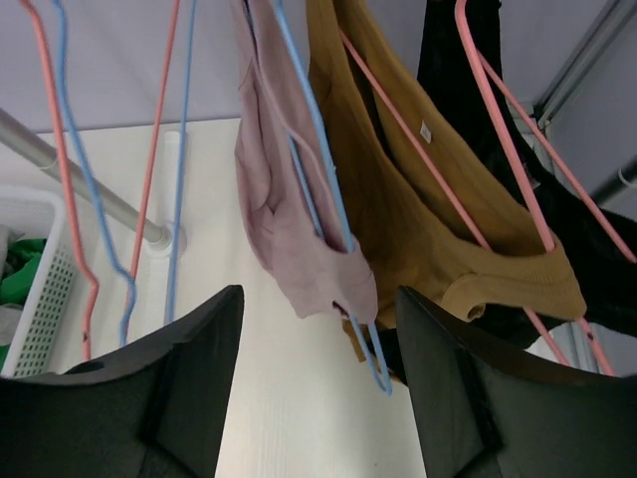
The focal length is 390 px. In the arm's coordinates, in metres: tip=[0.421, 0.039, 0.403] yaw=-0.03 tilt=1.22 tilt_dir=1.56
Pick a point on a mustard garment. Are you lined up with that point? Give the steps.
Mustard garment: at (394, 246)
Where the gripper would land if lowered straight down: (346, 359)
Offset right in the picture ≈ 0.061 m
Offset up in the picture ≈ 0.118 m
Picture right, in the arm's axes = (cos(yaw), sin(yaw)) = (cos(-0.03), sin(-0.03)) = (1.000, -0.030)
Picture up, in the arm's axes = (-sin(yaw), cos(yaw)) = (0.030, 1.000)
Move = offset right × picture right + offset up × picture up = 0.061 × (1.000, -0.030) + 0.118 × (0.030, 1.000) = (0.065, 0.116) m
Target = tip + move = (0.421, 0.039) + (0.065, 0.116) = (0.486, 0.155) m
Distance to move = √(0.065² + 0.116²) = 0.133 m
Lined up (within 0.02 m)? 0.133 ≥ 0.02, so no
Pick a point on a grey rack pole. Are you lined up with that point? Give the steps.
Grey rack pole: at (16, 136)
Where the gripper would land if lowered straight down: (346, 359)
Offset right in the picture ≈ -0.249 m
Offset up in the picture ≈ 0.155 m
Picture right, in the arm's axes = (cos(yaw), sin(yaw)) = (cos(-0.03), sin(-0.03)) = (1.000, -0.030)
Picture up, in the arm's axes = (-sin(yaw), cos(yaw)) = (0.030, 1.000)
Move = offset right × picture right + offset up × picture up = -0.249 × (1.000, -0.030) + 0.155 × (0.030, 1.000) = (-0.244, 0.162) m
Target = tip + move = (0.421, 0.039) + (-0.244, 0.162) = (0.177, 0.201) m
Distance to move = √((-0.244)² + 0.162²) = 0.293 m
Lined up (within 0.02 m)? 0.293 ≥ 0.02, so no
